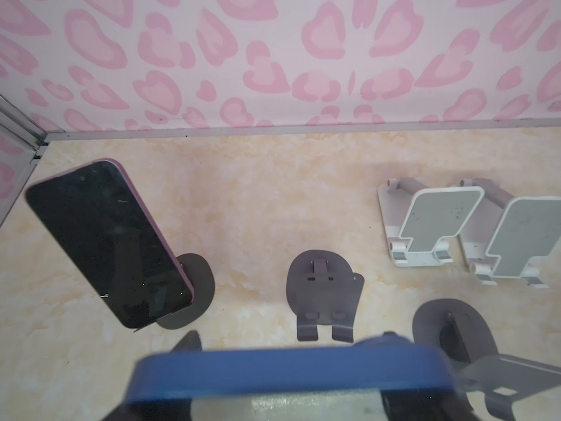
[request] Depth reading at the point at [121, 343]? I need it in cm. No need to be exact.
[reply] 29 centimetres
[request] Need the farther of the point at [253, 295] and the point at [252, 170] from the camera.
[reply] the point at [252, 170]
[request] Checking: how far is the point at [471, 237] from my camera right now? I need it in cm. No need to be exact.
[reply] 29 centimetres
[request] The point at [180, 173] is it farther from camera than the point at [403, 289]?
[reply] yes
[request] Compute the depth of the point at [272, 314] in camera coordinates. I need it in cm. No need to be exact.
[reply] 28 centimetres
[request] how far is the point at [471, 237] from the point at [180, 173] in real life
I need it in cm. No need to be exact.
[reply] 42 centimetres
